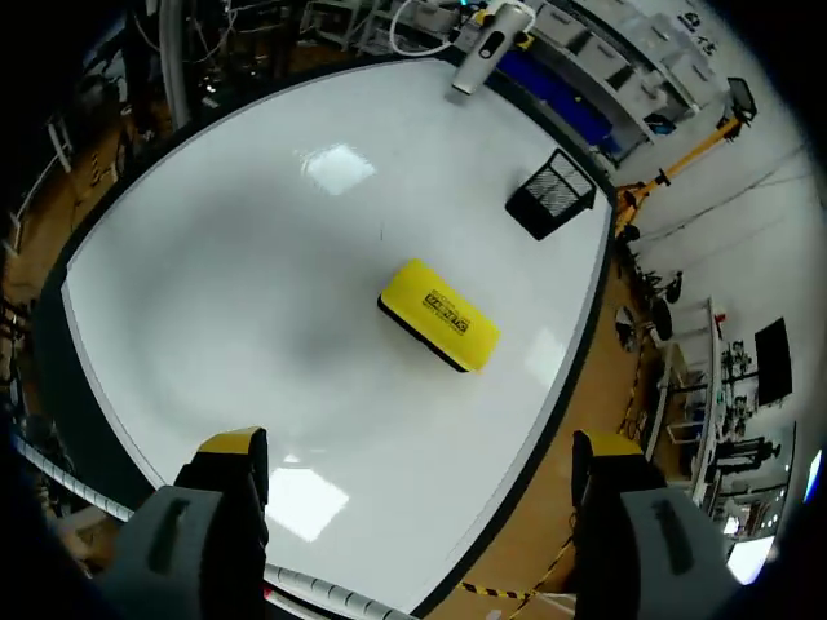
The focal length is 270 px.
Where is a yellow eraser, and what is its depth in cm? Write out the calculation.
Pixel: (418, 297)
Endpoints: (393, 277), (488, 357)
Apparent size = √((488 − 393)² + (357 − 277)²) = 124 px
True size ≈ 10.9 cm
Distance from the camera = focal length × true size ÷ apparent size = 270 × 10.9 ÷ 124 = 23.7 cm
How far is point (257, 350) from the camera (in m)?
0.195
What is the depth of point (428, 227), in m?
0.285
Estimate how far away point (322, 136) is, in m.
0.274
